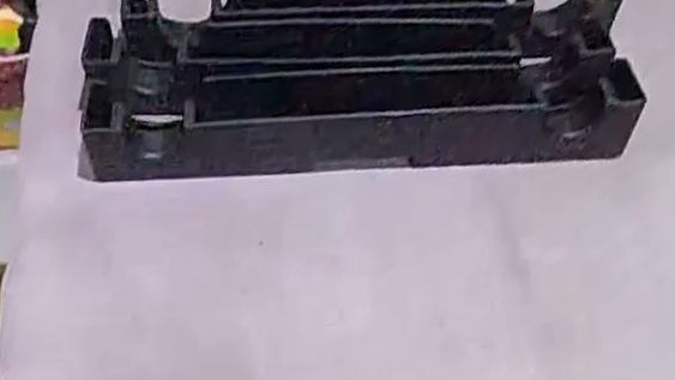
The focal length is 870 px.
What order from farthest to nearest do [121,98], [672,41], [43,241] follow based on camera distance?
[672,41], [121,98], [43,241]

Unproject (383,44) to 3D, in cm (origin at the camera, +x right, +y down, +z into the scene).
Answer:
(1.7, -5.5, 32.9)

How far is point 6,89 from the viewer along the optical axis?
95.0 centimetres

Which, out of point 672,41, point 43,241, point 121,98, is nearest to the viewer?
point 43,241

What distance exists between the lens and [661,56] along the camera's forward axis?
0.488 m

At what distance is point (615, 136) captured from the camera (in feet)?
1.063

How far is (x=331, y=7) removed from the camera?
334mm

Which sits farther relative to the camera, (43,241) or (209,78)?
(209,78)

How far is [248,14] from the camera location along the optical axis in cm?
33.3

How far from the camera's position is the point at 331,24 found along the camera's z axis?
0.330 metres

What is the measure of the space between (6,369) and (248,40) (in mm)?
147

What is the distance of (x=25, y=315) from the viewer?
10.68 inches

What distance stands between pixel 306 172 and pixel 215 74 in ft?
0.166

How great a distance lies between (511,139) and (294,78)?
84 millimetres

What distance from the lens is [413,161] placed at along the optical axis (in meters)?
0.326

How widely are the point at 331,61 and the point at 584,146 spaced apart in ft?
0.326

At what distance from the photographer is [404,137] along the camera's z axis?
1.054 feet

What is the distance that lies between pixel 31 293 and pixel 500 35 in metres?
0.198

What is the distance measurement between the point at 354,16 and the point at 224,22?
0.164 feet

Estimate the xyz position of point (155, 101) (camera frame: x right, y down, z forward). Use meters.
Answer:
(-0.069, -0.034, 0.327)

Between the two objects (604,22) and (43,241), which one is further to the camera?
(604,22)

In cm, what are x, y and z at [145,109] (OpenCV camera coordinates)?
(-7.3, -3.1, 32.7)
